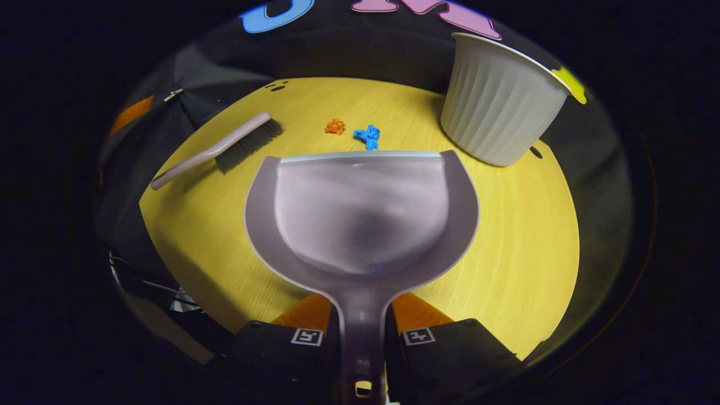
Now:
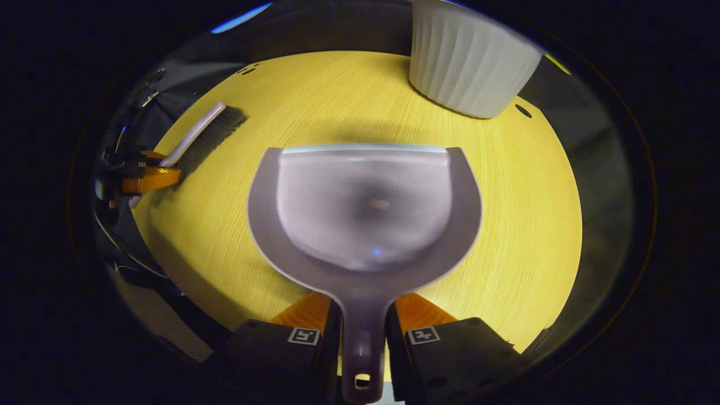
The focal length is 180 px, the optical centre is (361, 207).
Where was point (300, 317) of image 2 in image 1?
on the gripper
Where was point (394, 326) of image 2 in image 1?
on the gripper
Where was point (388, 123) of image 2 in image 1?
hidden
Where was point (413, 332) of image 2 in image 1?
on the gripper
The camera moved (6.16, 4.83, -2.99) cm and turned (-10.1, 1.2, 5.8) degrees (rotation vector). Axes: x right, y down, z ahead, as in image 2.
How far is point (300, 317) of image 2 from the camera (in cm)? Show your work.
In image 1: it moves with the camera, so can't triangulate
Depth ~ 8.5 cm
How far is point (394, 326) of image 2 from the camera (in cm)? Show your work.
In image 1: it moves with the camera, so can't triangulate
Depth ~ 7.8 cm
